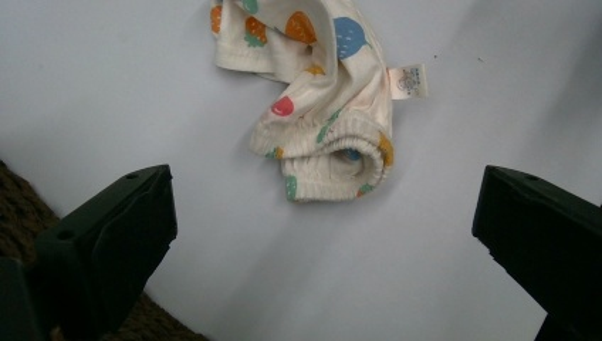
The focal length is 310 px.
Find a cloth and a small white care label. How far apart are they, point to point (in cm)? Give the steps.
Cloth: at (304, 41), depth ≈ 20.1 cm
Small white care label: at (408, 77), depth ≈ 19.3 cm
Offset across the image ≈ 7.0 cm
Depth offset = 20.1 − 19.3 = 0.8 cm
Distance = √(offset across the image² + depth offset²) = √(7.0² + 0.8²) = 7.0 cm
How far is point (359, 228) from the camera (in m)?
0.20
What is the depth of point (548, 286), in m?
0.07
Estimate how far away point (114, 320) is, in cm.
6.5
